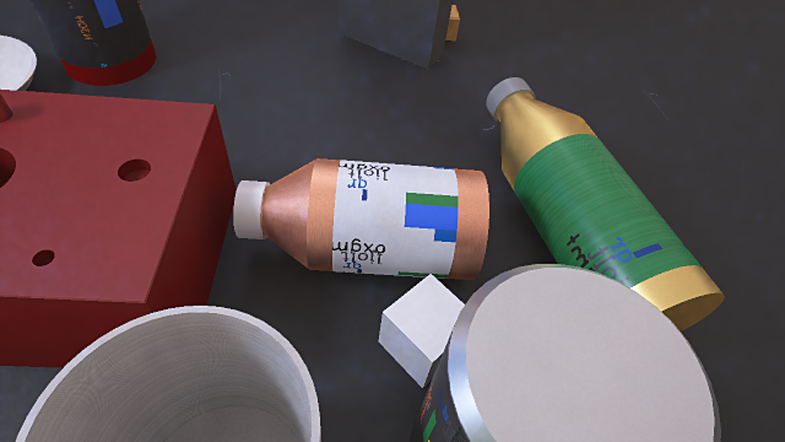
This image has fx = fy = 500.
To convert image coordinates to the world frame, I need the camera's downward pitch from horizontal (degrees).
52
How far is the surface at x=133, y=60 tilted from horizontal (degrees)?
89
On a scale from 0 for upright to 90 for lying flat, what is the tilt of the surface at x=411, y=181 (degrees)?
86
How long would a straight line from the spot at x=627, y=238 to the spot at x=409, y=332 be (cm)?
11
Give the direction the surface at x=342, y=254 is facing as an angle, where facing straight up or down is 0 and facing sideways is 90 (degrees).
79
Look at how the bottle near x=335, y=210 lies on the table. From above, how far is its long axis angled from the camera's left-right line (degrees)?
1
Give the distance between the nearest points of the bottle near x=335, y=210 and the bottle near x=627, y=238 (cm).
3
